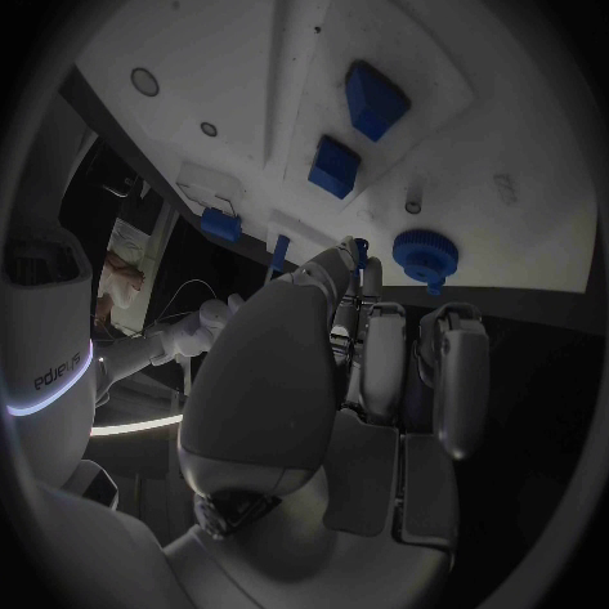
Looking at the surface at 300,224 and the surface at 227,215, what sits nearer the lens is the surface at 300,224.
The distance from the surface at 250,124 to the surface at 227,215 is 17.7 centimeters.
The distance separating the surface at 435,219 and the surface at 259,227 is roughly 24.2 centimeters.
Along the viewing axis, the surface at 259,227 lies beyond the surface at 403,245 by 13.5 centimeters.
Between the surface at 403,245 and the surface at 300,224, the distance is 11.5 centimeters.
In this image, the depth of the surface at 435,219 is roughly 9.6 centimeters.
